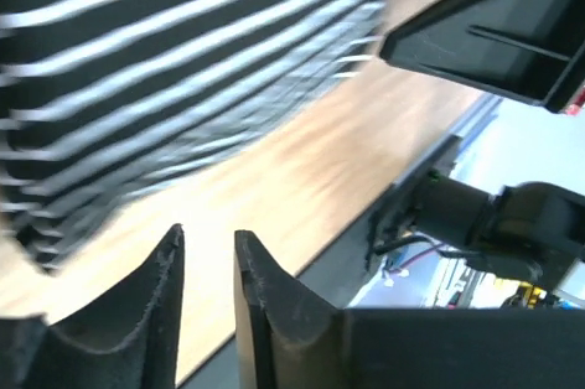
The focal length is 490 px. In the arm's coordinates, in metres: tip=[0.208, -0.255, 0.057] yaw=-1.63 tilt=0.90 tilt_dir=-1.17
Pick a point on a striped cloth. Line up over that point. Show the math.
Striped cloth: pixel (150, 19)
Spot straight below the gripper: (116, 182)
Error right in the picture: about -0.016 m, after correcting for the viewing angle (in raw pixels, the point is right of the landing spot)
Error up in the picture: about 0.066 m
Picture right, in the arm's axes = (cos(yaw), sin(yaw)) = (cos(-1.63), sin(-1.63)) = (-0.059, -0.998)
Picture up, in the arm's axes = (-sin(yaw), cos(yaw)) = (0.998, -0.059)
Move = error right * picture right + error up * picture up = -0.016 * (-0.059, -0.998) + 0.066 * (0.998, -0.059) = (0.067, 0.012) m
Target = tip + move = (0.208, -0.255) + (0.067, 0.012) = (0.275, -0.243) m
Distance to move = sqrt(0.067^2 + 0.012^2) = 0.068 m
Lined up already (within 0.02 m)? 0.068 >= 0.02, so no
